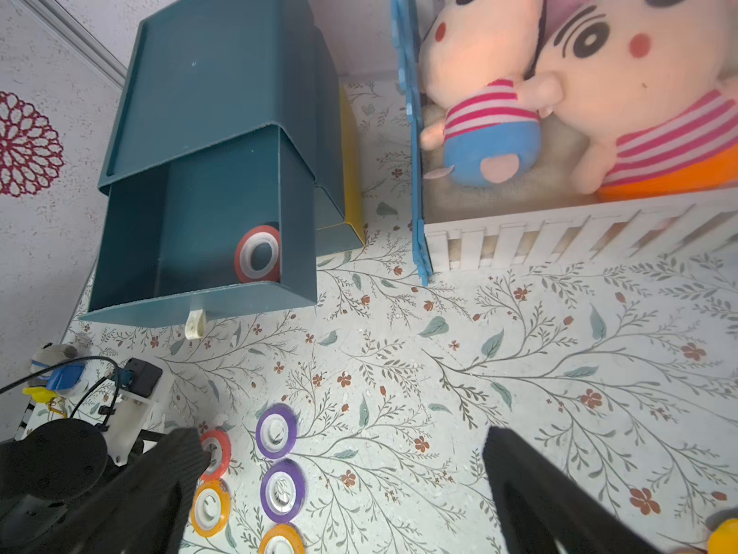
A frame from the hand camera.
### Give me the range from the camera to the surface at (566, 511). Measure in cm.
7.1 cm.

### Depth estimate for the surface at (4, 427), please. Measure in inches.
21.4 in.

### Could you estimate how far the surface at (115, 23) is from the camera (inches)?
20.6 in.

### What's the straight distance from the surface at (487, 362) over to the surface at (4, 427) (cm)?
88.0 cm.

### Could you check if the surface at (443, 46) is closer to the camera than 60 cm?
Yes.

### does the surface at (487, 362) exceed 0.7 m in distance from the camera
No.

